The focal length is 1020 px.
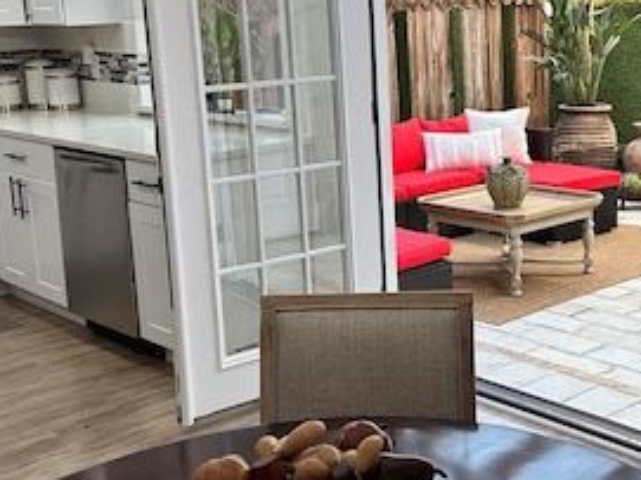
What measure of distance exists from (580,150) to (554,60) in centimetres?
71

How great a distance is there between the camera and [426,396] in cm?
197

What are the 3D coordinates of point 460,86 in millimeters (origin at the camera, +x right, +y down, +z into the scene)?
(1025, -1128, 7386)

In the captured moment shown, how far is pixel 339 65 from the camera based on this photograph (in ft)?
11.9

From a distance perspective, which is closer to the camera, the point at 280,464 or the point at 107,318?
the point at 280,464

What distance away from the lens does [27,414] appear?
3847 millimetres

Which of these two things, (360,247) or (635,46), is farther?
(635,46)

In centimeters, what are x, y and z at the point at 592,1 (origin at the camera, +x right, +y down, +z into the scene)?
(207, -182, 755)

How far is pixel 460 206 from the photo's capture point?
17.2ft

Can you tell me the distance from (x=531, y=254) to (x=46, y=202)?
261 centimetres

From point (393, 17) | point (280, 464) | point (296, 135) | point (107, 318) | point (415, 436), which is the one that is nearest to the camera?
point (280, 464)

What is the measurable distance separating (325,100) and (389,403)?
1892 mm

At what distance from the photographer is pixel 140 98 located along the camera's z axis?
5.11 metres

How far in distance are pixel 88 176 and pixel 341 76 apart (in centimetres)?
122

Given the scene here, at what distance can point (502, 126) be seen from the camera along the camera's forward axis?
6.48 meters

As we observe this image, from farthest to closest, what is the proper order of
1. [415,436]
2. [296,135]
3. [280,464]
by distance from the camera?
1. [296,135]
2. [415,436]
3. [280,464]

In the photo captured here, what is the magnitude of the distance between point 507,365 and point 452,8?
12.9 ft

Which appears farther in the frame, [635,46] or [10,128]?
[635,46]

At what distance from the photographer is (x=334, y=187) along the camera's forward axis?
3.78 metres

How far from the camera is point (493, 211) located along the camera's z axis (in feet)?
16.8

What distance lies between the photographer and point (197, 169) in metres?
3.41

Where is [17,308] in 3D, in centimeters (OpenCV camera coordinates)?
(-145, 32, 518)

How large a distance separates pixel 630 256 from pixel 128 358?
2.80m
